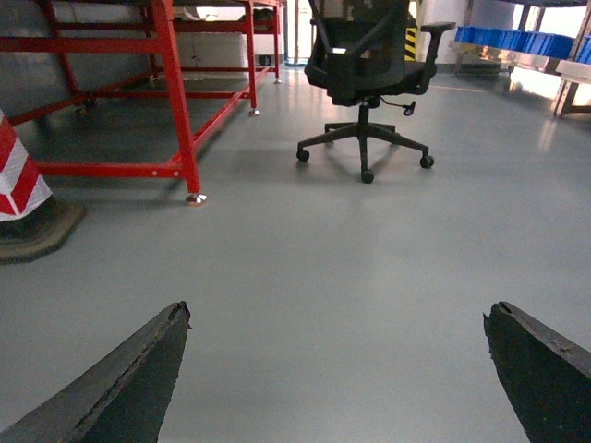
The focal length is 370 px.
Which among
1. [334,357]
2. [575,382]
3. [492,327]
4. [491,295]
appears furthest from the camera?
[491,295]

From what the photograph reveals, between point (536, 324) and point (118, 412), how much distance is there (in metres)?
0.09

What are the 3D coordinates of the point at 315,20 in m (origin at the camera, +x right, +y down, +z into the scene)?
(0.055, -0.862, 1.507)

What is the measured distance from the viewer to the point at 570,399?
0.07 m

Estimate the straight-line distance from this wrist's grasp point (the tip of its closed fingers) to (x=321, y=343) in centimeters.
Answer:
76.9

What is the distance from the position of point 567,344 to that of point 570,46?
10.052 ft

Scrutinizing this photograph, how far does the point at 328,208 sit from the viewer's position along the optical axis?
4.534 ft

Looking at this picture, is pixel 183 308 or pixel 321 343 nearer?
pixel 183 308

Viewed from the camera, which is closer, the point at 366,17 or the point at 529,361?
the point at 529,361

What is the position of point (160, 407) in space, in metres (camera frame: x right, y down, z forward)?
(-0.034, 0.043, 0.088)

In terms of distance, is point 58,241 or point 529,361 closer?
point 529,361

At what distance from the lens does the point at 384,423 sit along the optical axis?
2.227 ft

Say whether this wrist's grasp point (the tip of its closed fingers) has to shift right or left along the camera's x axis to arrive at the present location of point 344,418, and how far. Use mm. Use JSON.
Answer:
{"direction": "right", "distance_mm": 71}

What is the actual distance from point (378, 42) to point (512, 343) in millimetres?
1543

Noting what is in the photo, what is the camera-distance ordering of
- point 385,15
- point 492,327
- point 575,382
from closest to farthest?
1. point 575,382
2. point 492,327
3. point 385,15

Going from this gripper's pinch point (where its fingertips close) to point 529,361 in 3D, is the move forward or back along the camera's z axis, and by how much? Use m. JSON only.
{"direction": "back", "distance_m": 0.021}

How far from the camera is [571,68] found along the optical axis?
2232 millimetres

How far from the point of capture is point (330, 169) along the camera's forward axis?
5.616 ft

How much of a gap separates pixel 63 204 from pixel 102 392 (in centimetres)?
151.4

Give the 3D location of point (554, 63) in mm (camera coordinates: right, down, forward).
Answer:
(1641, -1084, 2376)

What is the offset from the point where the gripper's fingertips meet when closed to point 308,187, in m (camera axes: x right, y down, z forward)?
(0.020, -0.197, 1.437)

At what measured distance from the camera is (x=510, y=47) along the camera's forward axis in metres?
2.90

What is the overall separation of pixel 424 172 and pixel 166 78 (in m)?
1.14

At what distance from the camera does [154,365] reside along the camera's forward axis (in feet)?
0.28

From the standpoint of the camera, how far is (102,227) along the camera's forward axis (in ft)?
4.13

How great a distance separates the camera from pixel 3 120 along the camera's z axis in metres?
1.09

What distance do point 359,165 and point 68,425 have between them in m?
1.76
